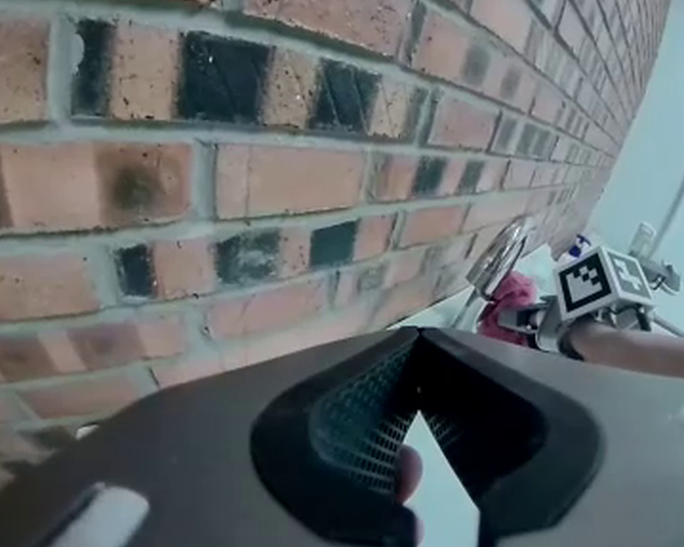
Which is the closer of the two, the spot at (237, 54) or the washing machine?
not in the image
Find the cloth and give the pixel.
(511, 286)
